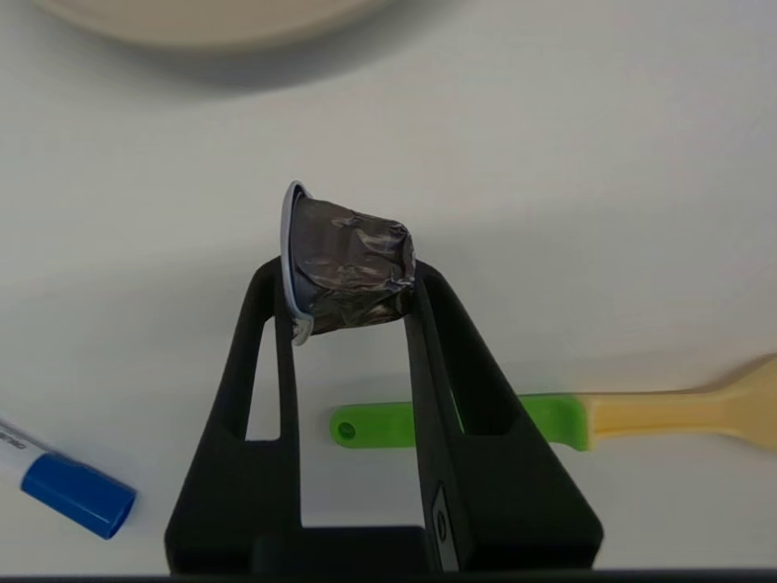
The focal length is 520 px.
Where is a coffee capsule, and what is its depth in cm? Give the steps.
Pixel: (356, 259)
Opposite edges: (281, 266), (413, 245)
Size in pixels = √((413 − 281)² + (266 − 245)²) = 134 px
Physical size ≈ 2.8 cm
Distance = focal length × physical size ÷ size in pixels = 520 × 2.8 ÷ 134 = 10.9 cm
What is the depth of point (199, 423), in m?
0.19
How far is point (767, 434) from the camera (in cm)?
15.0
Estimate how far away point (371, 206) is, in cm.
17.0
